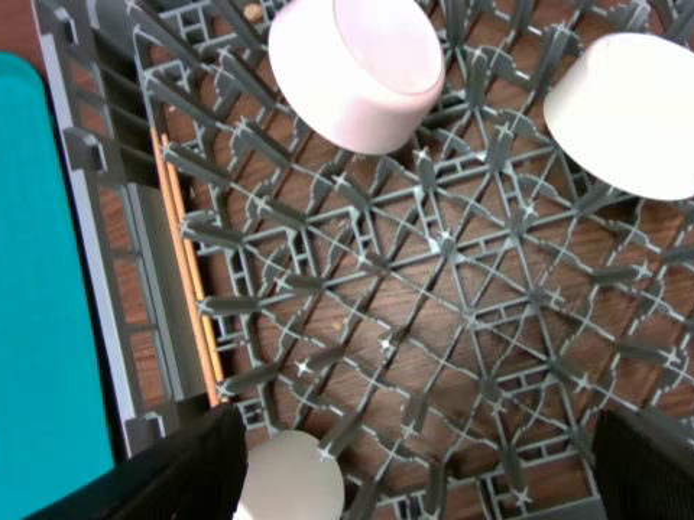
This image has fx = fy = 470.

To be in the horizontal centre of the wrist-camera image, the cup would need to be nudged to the left.
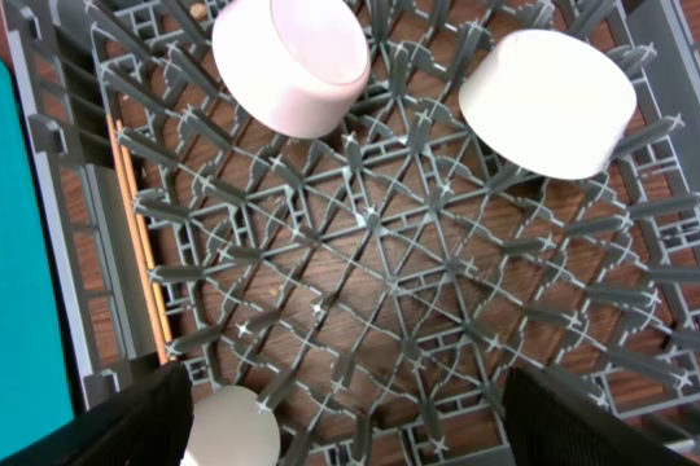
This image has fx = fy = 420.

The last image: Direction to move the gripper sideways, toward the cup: right.
